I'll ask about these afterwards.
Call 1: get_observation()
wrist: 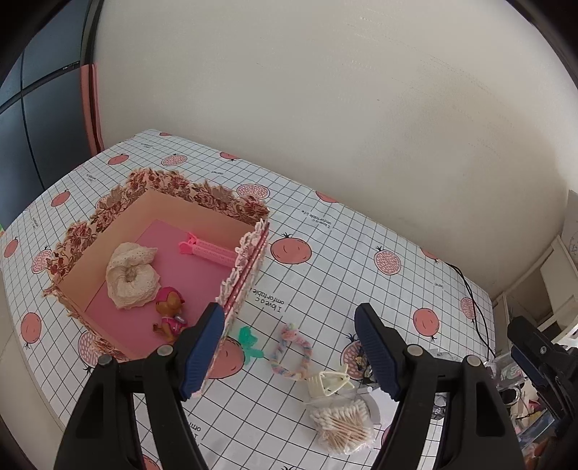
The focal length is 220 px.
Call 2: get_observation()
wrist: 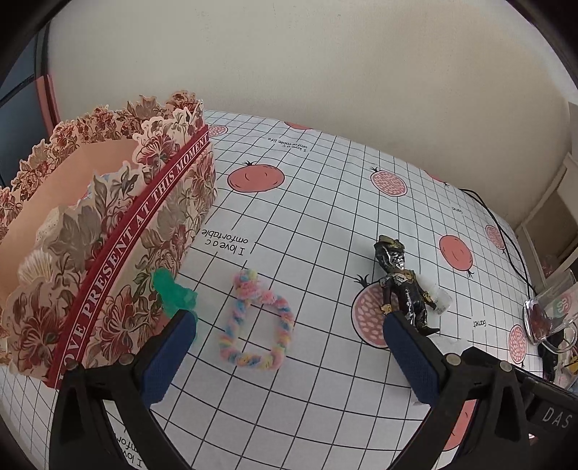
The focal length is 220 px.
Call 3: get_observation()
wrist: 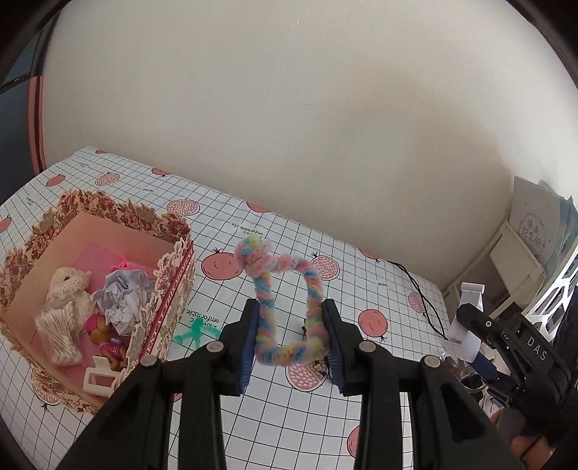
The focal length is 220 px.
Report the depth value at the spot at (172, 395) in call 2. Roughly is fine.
121 millimetres
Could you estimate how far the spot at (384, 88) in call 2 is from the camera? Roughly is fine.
324 millimetres
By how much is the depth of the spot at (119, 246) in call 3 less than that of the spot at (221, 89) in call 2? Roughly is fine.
143 millimetres
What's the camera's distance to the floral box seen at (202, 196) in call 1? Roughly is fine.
297 millimetres
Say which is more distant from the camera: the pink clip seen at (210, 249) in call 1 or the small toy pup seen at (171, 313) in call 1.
The pink clip
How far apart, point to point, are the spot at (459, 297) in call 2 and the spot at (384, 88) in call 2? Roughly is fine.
393 millimetres
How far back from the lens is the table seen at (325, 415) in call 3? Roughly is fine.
235 millimetres
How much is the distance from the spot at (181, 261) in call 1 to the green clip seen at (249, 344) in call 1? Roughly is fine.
174 millimetres
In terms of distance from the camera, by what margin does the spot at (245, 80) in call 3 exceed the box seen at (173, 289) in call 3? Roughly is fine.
174 millimetres
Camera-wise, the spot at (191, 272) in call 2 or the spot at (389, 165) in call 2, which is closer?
The spot at (191, 272) in call 2
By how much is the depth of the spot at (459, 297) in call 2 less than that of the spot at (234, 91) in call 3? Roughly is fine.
210 millimetres
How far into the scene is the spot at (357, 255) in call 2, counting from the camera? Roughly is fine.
218 millimetres
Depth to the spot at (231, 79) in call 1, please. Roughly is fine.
476 millimetres
